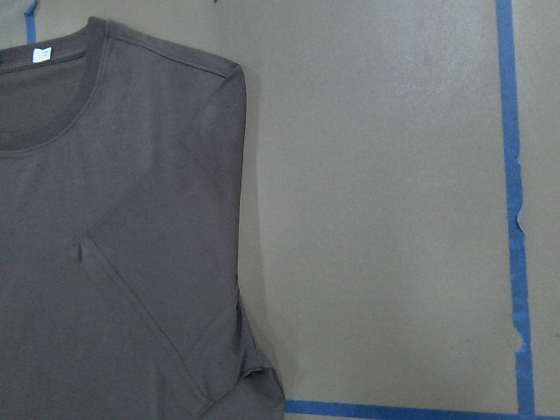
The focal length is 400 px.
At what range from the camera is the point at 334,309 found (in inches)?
11.73

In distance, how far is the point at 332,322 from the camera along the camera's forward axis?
298mm

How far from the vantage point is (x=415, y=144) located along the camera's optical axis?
0.955 feet

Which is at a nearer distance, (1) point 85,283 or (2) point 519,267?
(2) point 519,267

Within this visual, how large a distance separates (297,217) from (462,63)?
0.161m

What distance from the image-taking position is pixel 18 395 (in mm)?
358

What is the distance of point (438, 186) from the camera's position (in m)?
0.285

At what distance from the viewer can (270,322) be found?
309mm

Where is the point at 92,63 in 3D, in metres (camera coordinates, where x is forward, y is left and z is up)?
(0.359, 0.168, 0.129)

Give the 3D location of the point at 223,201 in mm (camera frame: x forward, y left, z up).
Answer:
(324, 46, 6)

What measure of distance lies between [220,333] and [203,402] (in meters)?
0.055

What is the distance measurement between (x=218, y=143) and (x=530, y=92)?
22.9cm

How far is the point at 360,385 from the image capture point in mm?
290

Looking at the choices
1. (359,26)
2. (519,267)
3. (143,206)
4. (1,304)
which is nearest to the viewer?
(519,267)

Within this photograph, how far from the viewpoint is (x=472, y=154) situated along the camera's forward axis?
28.1cm

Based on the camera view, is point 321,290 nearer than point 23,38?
Yes

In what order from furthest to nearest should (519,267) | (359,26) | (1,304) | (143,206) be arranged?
(1,304) > (143,206) > (359,26) > (519,267)

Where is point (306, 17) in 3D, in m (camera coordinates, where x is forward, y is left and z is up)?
(0.316, -0.020, 0.149)

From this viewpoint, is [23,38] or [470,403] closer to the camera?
[470,403]

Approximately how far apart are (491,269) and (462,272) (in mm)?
18

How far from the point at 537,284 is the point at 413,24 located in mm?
202

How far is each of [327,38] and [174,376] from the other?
0.953 feet

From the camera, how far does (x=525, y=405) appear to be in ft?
0.866
